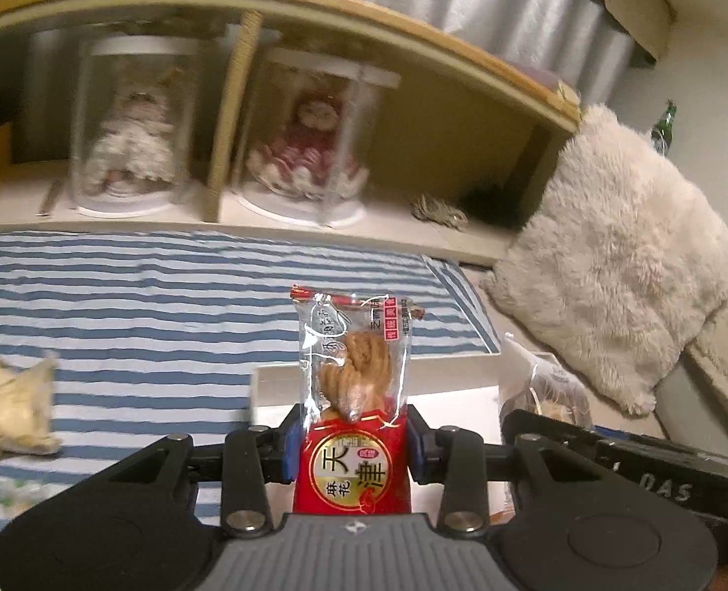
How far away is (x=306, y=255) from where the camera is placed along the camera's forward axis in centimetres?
43.5

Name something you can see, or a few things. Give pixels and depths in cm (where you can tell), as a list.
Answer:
- red twist-snack packet [354, 401]: 11.9 cm
- low wooden shelf [405, 51]: 35.7 cm
- blue-striped cloth [133, 303]: 28.6 cm
- fluffy cream cushion [618, 263]: 40.7 cm
- white tray [277, 387]: 25.9 cm
- crumpled pale yellow packet [17, 406]

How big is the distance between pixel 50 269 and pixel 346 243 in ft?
1.19

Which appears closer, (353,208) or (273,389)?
(273,389)

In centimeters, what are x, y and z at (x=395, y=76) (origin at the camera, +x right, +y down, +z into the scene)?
(4.1, -27.8, 40.8)

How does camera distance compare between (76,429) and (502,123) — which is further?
(502,123)

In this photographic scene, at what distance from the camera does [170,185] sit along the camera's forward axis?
403mm

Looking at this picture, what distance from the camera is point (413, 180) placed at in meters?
0.75

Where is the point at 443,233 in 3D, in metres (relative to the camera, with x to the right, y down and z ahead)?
(0.131, -0.104, 0.598)

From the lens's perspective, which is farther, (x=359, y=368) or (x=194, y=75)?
(x=194, y=75)

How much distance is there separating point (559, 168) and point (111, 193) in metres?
0.61

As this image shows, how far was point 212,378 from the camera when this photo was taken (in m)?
0.27

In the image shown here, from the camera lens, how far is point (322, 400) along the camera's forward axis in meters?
0.12

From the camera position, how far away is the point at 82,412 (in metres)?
0.20

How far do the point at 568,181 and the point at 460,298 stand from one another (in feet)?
0.80

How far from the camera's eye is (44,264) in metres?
0.27

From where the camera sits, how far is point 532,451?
8.7cm

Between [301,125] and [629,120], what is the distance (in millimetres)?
987
